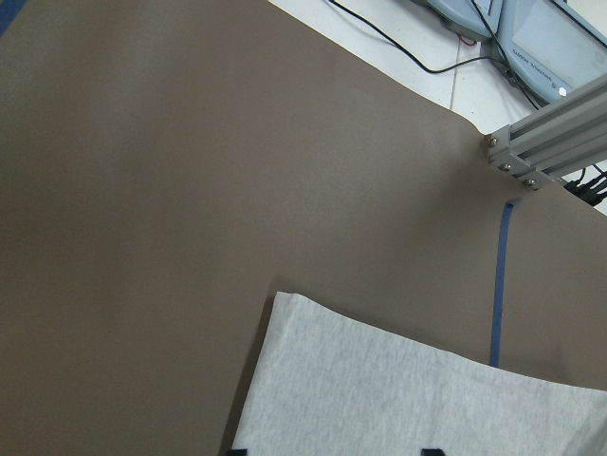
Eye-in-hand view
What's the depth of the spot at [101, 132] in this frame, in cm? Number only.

26

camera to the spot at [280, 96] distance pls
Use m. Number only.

0.33

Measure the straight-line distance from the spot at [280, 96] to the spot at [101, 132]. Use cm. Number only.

13

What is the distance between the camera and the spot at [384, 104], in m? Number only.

0.37

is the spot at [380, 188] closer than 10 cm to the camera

No.

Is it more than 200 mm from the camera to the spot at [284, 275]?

Yes.

